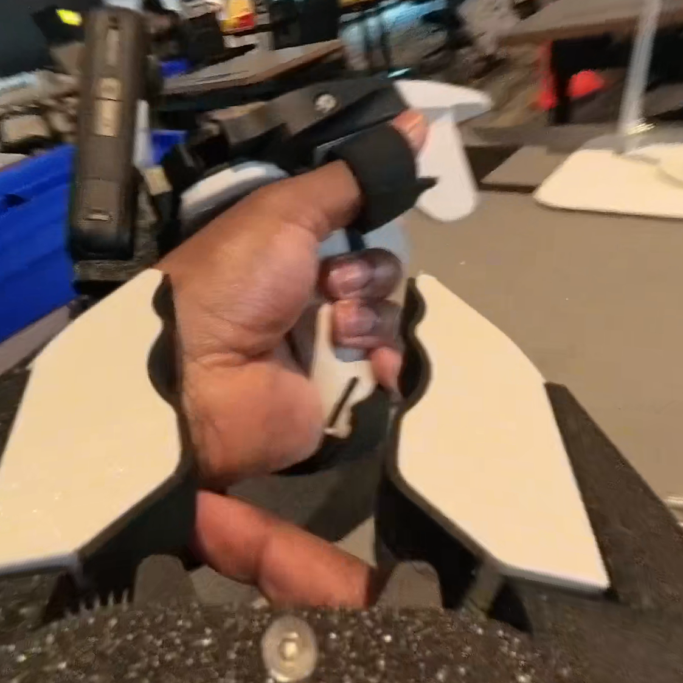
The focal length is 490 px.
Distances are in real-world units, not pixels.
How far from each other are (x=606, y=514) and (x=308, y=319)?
126mm

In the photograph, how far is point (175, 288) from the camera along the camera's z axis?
0.14m

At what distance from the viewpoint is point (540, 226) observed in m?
0.39

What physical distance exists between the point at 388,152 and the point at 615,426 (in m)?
0.17

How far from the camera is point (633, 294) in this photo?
31.0 centimetres

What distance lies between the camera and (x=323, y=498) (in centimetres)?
23.4

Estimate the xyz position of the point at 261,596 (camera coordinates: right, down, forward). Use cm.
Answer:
(-3.4, 10.1, 20.3)

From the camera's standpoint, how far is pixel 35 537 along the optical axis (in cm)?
6.0

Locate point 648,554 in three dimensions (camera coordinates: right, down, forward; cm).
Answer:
(3.7, 2.6, 6.8)

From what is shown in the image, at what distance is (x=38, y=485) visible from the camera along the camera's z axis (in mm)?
65

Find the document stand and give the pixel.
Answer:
(650,49)

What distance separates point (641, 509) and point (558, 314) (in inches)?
9.90

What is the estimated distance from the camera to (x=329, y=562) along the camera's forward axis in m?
0.14

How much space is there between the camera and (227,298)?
0.14m
